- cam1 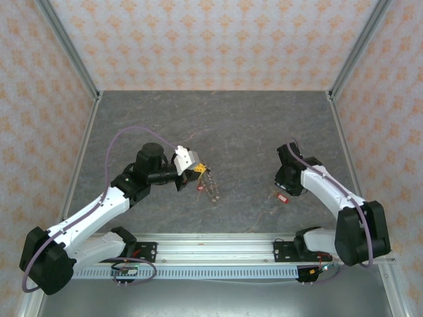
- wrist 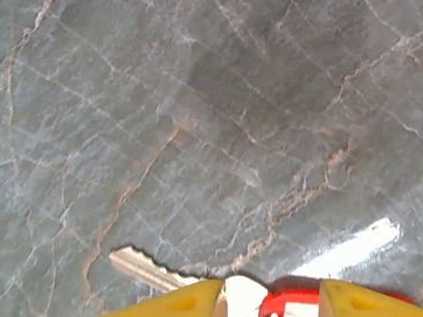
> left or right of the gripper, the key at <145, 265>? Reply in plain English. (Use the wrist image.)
Horizontally, the key at <145, 265> is offset from the gripper to the left.
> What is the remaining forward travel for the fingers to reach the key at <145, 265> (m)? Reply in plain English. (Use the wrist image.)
Along where the gripper points, the separation between its tips and the key at <145, 265> is 0.036 m.
